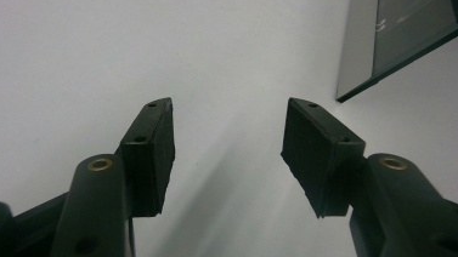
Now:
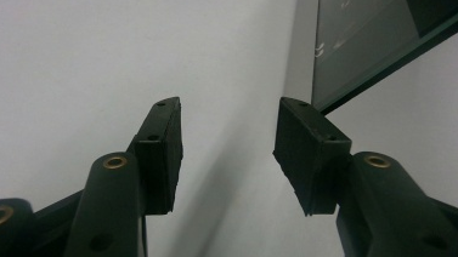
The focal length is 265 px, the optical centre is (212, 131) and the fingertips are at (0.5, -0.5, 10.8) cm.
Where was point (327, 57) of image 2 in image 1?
[389, 30]
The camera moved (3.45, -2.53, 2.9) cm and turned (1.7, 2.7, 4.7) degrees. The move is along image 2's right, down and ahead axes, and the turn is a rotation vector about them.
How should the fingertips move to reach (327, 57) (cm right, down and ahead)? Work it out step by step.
Match in image 1: (389, 30)
Lens distortion: small
Without the rotation = (389, 30) rotated by (-1.7, -2.7, -4.7) degrees = (362, 29)
Disparity in x = 362 − 327 = 35 px
Pixels from centre = 362 − 212 = 150 px
Depth = (focal length × move right − pixels from centre × move ahead) ÷ disparity = (265 × 3.45 − 150 × 2.9) ÷ 35 = (914.25 − 435) ÷ 35 = 479.25 ÷ 35 = 13.7 cm
Right of the camera = (x − centre x) × depth ÷ focal length = (327 − 212) × 13.7 ÷ 265 = 5.9 cm
Down from the camera = (y − centre y) × depth ÷ focal length = (57 − 131) × 13.7 ÷ 265 = -3.8 cm
Offset = (right, down, depth) − fingertips = (5.9, -3.8, 13.7) − (0.5, -0.5, 10.8) = (5.4, -3.3, 2.9) cm
Between the fingers? no
